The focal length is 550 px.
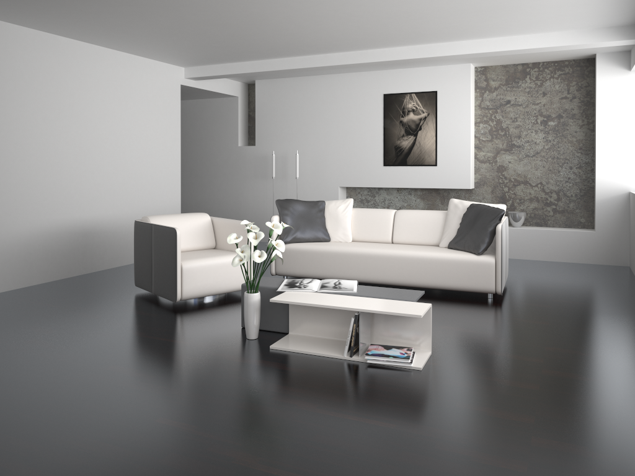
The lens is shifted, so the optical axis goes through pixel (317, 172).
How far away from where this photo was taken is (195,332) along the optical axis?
3.81 metres

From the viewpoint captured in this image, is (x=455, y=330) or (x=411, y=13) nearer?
(x=455, y=330)

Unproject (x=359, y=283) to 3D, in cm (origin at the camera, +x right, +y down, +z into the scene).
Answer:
(41, 110, 541)

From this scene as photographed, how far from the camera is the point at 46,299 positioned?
476 cm

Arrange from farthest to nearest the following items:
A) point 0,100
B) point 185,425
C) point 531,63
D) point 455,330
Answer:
point 531,63, point 0,100, point 455,330, point 185,425

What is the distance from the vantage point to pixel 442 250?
5.10 m

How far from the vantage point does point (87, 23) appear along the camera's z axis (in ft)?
16.8

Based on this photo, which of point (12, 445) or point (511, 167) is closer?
point (12, 445)

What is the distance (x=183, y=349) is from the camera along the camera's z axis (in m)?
3.45

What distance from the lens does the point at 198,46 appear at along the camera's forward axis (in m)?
6.07

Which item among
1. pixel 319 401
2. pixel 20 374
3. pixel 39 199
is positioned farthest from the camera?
pixel 39 199

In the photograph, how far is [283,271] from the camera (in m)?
5.47

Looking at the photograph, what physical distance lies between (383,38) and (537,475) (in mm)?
4463

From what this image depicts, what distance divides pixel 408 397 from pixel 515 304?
223 cm

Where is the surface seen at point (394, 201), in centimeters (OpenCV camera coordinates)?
(110, 41, 782)

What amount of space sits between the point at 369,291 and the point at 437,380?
85 cm

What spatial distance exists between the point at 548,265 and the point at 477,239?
2.05m

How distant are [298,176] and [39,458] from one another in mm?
5815

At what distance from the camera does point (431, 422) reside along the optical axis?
2469 mm

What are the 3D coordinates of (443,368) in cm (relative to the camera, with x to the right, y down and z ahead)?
(72, 112, 313)

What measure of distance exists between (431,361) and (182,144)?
22.0 ft

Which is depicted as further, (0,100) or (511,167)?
(511,167)

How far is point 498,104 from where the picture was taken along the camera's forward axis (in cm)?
720
